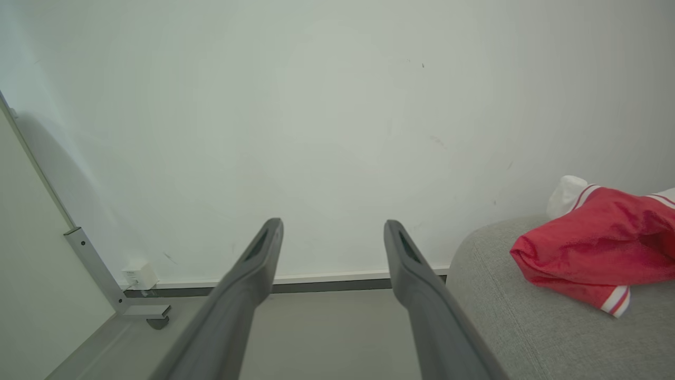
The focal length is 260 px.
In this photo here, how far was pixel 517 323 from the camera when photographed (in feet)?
0.861

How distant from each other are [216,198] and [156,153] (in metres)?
0.196

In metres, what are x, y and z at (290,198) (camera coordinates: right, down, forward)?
(-0.121, 0.020, 0.676)

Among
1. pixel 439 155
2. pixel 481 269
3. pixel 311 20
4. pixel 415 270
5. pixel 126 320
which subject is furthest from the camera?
pixel 126 320

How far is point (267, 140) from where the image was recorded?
622mm

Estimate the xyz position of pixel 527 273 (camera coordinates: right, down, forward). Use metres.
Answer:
(0.198, 0.085, 0.258)

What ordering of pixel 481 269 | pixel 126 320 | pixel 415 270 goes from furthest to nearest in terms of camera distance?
pixel 126 320 → pixel 481 269 → pixel 415 270

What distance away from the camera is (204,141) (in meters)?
0.645

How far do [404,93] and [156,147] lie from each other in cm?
64.4

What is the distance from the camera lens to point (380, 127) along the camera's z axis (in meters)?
0.575

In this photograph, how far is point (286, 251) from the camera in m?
0.749

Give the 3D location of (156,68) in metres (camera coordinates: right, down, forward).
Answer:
(-0.423, -0.289, 0.585)

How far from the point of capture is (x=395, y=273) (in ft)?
0.288

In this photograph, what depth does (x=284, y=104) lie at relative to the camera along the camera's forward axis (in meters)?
0.582

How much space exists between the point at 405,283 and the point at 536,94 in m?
0.618

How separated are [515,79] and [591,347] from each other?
48.7cm

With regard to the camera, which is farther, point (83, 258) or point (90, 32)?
point (83, 258)

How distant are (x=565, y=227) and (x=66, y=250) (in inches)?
40.59

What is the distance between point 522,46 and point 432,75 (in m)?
0.174

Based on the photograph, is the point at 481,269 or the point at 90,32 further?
the point at 90,32

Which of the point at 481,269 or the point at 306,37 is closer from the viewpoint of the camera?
the point at 481,269

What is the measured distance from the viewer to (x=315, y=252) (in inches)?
28.98

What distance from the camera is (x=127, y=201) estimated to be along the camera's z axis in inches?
29.59
